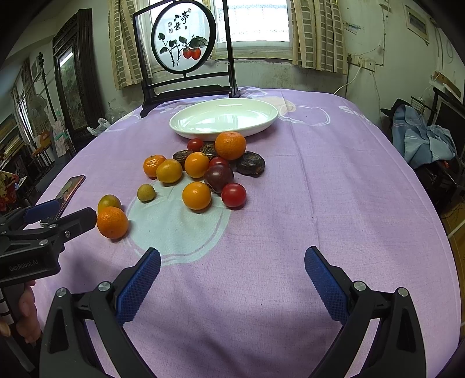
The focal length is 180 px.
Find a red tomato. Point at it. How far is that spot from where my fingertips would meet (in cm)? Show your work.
Where the fingertips would meet: pixel (234, 247), depth ≈ 12.9 cm
Red tomato: pixel (233, 193), depth ≈ 21.0 cm
Ahead = object depth − fingertip depth = 21.0 − 12.9 = 8.1 cm
Right of the fingertips ≈ -0.1 cm
Down from the fingertips ≈ -4.2 cm
Distance = √(ahead² + right² + down²) = √(8.1² + (-0.1)² + (-4.2)²) = 9.1 cm
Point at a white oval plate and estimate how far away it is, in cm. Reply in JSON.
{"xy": [247, 117], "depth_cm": 41.9}
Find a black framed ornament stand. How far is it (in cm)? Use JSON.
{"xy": [152, 100], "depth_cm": 58.7}
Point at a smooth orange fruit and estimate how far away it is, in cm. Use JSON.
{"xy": [112, 221], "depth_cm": 18.0}
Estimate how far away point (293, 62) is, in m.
0.773
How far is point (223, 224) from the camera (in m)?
0.207
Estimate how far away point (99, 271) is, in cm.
16.4
